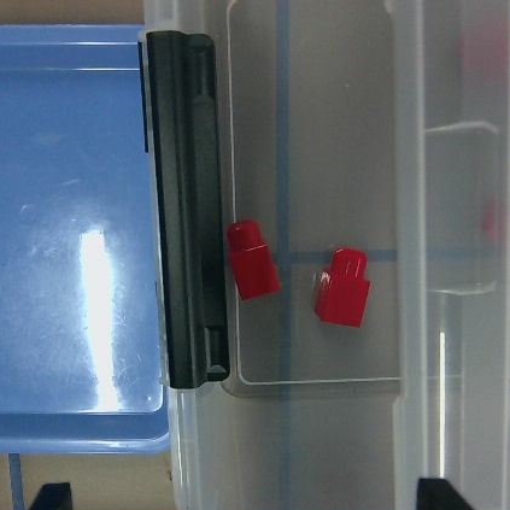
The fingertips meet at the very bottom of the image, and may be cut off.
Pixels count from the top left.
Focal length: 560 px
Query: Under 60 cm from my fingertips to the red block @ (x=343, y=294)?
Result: yep
